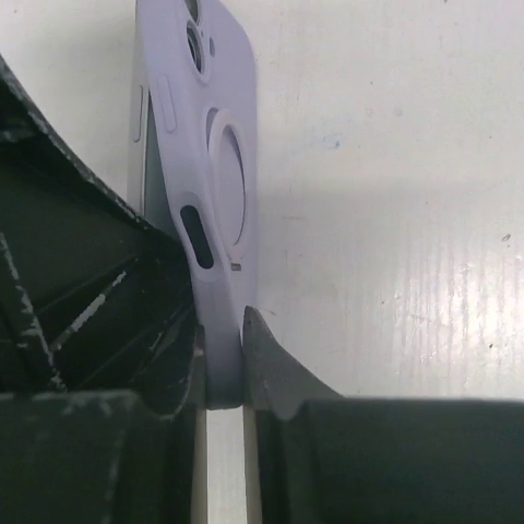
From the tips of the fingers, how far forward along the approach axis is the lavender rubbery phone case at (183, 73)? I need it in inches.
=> 1.2 inches
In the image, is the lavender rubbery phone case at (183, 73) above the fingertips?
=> yes
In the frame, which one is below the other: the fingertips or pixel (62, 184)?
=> the fingertips
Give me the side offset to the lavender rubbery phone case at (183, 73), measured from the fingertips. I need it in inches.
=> left: 0.5 inches
